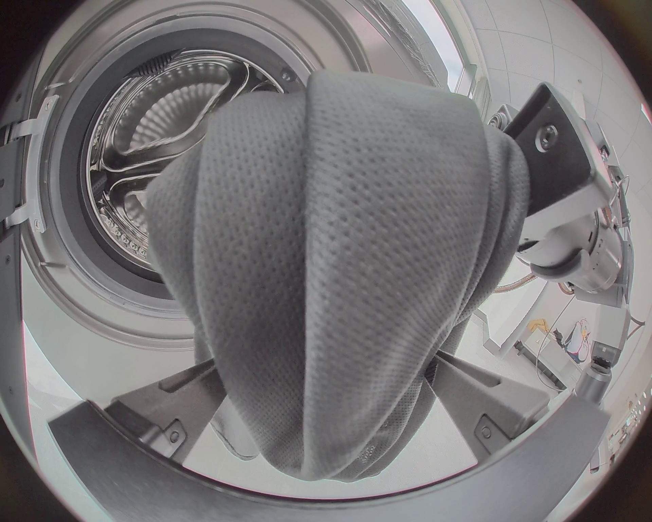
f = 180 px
Question: What's the camera's distance to the spot at <188, 120>?
A) 0.40 m
B) 1.04 m
C) 0.25 m
D) 0.65 m
Answer: C

Question: When you look at this photo, can you tell me which of the two, the spot at <478, 317> or the spot at <469, 339>, is positioned farther away from the camera that took it?
A) the spot at <469, 339>
B) the spot at <478, 317>
Answer: B

Question: What's the as-the-crow-flies distance from the spot at <188, 120> to the spot at <469, 339>?
A) 2.10 m
B) 1.05 m
Answer: A

